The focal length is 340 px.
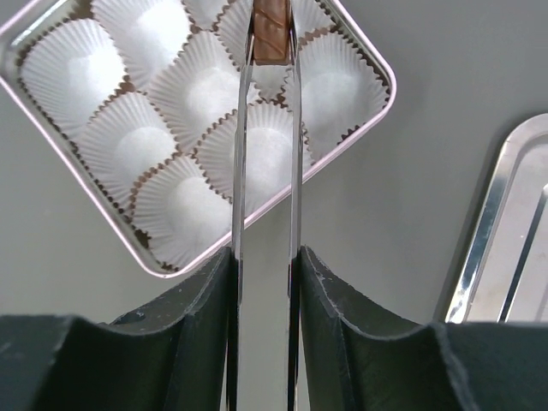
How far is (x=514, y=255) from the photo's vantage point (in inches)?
9.22

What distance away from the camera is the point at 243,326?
9.75 inches

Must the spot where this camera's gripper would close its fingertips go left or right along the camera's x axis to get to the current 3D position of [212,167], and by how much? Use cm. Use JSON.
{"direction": "left", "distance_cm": 3.5}

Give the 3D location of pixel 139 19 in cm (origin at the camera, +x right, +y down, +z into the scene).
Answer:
(-8.7, -12.3, 21.6)

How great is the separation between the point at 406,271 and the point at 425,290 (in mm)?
20

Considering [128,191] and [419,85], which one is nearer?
[128,191]

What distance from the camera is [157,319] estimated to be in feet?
0.235

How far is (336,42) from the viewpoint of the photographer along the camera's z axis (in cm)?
20.0

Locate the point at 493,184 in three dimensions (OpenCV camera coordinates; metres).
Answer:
(0.152, -0.016, 0.229)

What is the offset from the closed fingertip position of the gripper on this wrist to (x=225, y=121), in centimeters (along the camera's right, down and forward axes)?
(-2.6, -7.4, 5.9)

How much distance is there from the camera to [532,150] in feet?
0.745

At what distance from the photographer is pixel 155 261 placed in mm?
200

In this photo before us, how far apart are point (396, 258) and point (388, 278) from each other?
16mm

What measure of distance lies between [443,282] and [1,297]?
0.334 m

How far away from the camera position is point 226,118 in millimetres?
208

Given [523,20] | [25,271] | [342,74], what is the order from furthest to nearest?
[25,271], [523,20], [342,74]

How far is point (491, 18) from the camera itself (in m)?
0.231

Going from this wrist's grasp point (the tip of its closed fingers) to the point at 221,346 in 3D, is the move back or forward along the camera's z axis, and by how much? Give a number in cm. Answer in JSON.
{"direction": "back", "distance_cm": 4.5}

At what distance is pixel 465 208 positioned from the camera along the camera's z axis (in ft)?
0.775

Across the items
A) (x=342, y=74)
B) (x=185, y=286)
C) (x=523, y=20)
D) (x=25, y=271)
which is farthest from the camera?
(x=25, y=271)

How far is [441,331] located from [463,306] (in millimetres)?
241

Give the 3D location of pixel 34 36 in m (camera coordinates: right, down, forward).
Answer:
(-0.152, -0.109, 0.211)

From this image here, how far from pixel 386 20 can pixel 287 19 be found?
131 mm

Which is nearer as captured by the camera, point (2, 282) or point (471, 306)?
point (471, 306)

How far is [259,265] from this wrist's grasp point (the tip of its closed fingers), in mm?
99

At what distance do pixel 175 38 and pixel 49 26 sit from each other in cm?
8.1

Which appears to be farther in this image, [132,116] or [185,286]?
[132,116]
